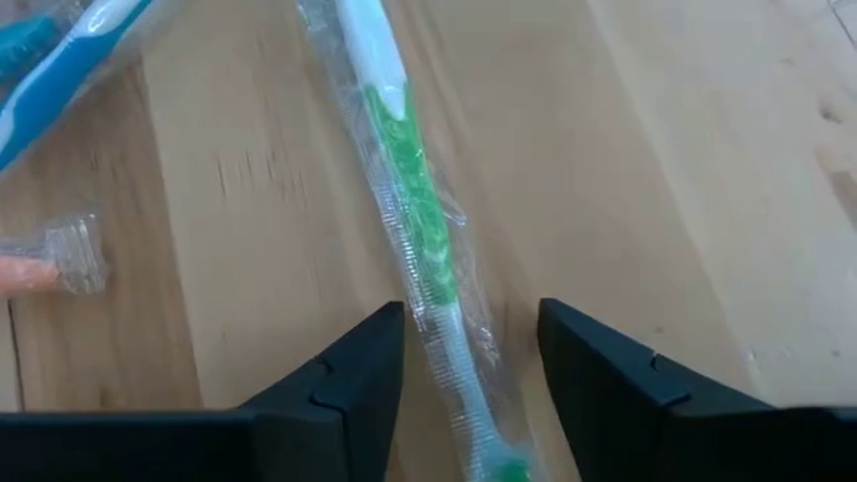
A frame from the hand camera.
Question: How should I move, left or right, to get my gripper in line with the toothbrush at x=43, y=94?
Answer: My answer: left.

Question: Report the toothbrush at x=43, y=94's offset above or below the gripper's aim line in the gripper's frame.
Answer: Move 0.05m up.

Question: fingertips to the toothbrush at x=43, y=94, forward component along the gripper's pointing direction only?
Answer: Roughly 0.02m ahead of the tips.

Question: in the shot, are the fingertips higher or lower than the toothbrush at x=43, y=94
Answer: The fingertips are lower in the shot.

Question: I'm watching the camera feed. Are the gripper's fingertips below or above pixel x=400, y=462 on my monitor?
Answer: The gripper's fingertips appear above pixel x=400, y=462 in the picture.

